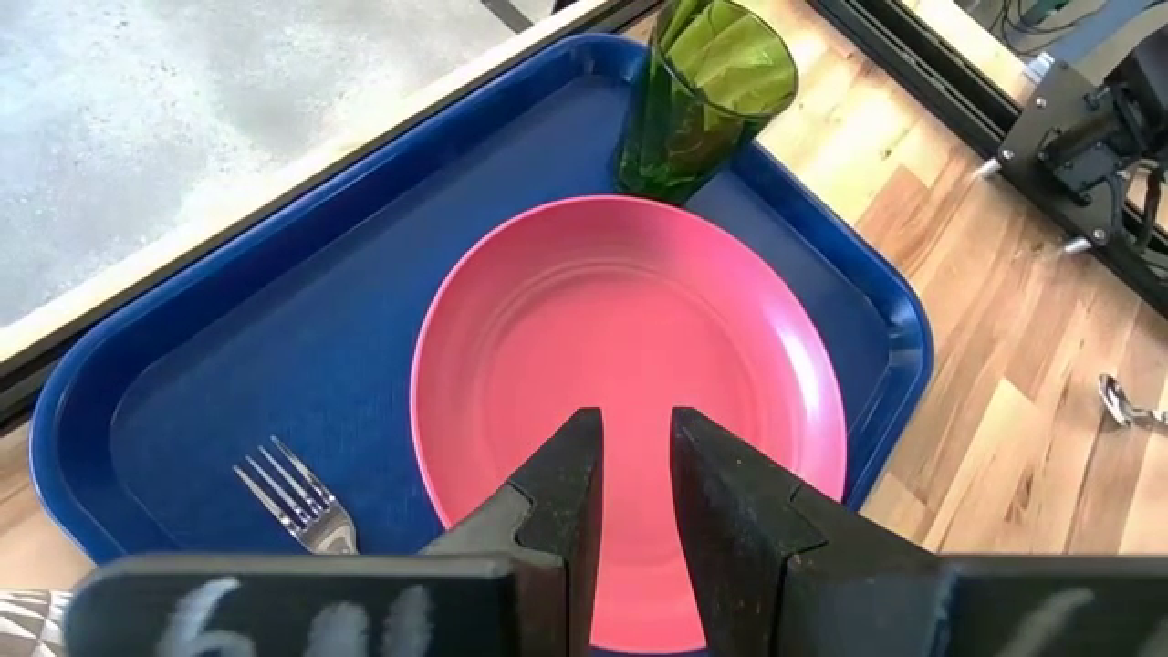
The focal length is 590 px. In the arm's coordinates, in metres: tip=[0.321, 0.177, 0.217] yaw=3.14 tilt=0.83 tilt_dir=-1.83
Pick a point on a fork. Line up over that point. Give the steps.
Fork: at (322, 528)
Spot straight below the gripper: (494, 551)
Error right in the picture ≈ -0.084 m
Error up in the picture ≈ 0.008 m
Picture right, in the arm's axes = (cos(yaw), sin(yaw)) = (cos(3.14), sin(3.14)) = (-1.000, 0.002)
Picture up, in the arm's axes = (-sin(yaw), cos(yaw)) = (-0.002, -1.000)
Move = error right * picture right + error up * picture up = -0.084 * (-1.000, 0.002) + 0.008 * (-0.002, -1.000) = (0.084, -0.008) m
Target = tip + move = (0.321, 0.177) + (0.084, -0.008) = (0.405, 0.169) m
Distance to move = sqrt(0.084^2 + (-0.008)^2) = 0.084 m
Already lined up (within 0.02 m)? 0.084 >= 0.02, so no
